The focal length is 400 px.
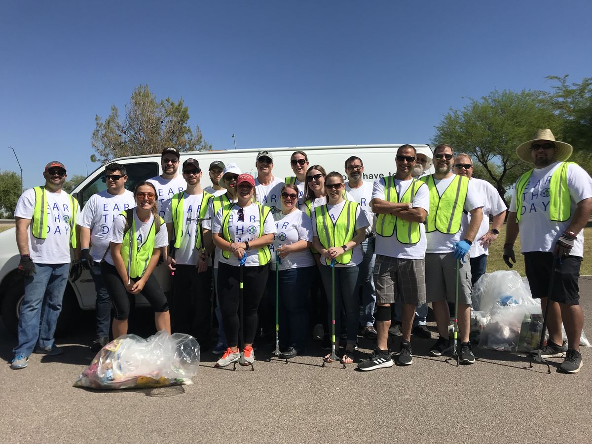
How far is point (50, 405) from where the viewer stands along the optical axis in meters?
3.16

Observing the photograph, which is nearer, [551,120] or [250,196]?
[250,196]

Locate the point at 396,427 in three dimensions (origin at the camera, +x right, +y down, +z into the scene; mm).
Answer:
(695, 1416, 2760)

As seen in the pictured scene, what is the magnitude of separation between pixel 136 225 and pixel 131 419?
169 centimetres

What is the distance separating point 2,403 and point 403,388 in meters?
3.24

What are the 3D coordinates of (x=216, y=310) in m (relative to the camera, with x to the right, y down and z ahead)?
(-0.87, 0.97, 4.40)

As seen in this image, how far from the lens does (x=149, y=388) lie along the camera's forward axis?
11.3ft

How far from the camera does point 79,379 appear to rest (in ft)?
11.6

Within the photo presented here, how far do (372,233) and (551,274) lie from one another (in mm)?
1717

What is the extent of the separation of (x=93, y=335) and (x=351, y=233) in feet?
11.5

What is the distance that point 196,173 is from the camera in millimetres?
4344

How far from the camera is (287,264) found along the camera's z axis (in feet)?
13.2

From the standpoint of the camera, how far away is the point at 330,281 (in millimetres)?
4000

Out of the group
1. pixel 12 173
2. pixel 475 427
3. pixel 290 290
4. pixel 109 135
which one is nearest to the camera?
pixel 475 427

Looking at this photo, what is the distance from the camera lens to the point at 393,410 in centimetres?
299

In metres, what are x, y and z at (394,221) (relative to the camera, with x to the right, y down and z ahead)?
(0.95, 0.00, 3.87)

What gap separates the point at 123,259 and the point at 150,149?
20.8 meters

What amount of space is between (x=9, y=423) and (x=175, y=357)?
123cm

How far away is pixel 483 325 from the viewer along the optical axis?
4375 mm

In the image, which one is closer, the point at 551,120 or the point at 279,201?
the point at 279,201

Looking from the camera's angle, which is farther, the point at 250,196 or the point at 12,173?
the point at 12,173

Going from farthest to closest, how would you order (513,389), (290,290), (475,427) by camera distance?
(290,290), (513,389), (475,427)

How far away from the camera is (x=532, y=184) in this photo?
395cm
